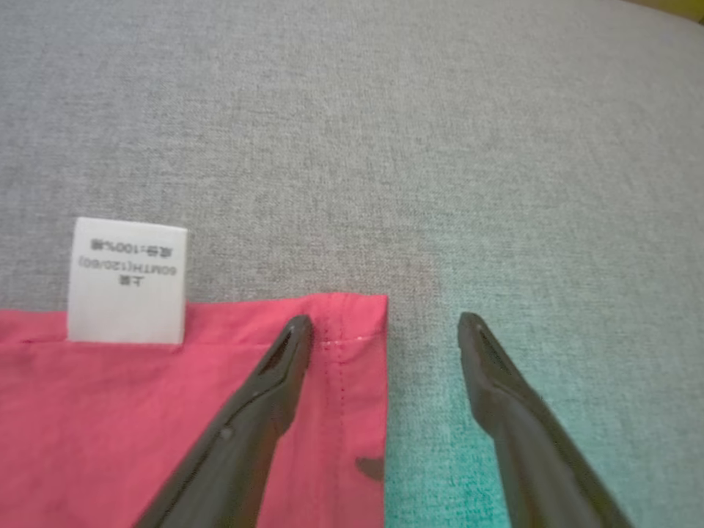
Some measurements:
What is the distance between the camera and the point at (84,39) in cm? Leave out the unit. 17.4
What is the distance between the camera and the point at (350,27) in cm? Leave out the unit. 20.1
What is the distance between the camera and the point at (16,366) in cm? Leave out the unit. 9.8
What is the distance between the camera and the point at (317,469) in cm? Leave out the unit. 9.6
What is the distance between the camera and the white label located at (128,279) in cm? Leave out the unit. 9.7
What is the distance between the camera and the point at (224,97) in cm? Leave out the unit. 16.2
